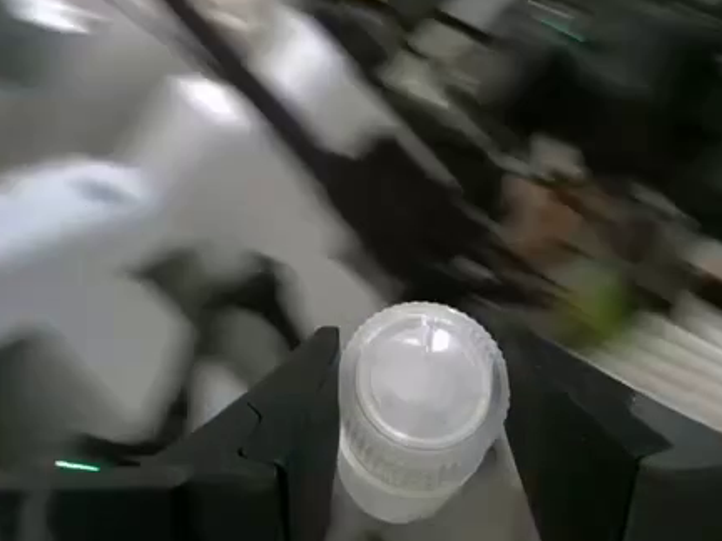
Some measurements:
Of the surface at column 667, row 399 and the surface at column 619, row 511, which sits deeper in the scene? Tell me briefly. I think the surface at column 667, row 399.
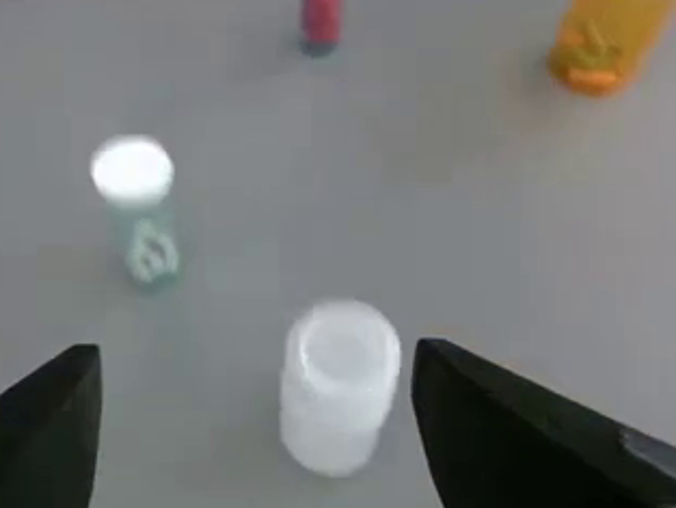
Of the surface at column 391, row 35 and the white bottle at pixel column 340, row 388, which sits deeper in the scene? Tell me briefly. I think the surface at column 391, row 35.
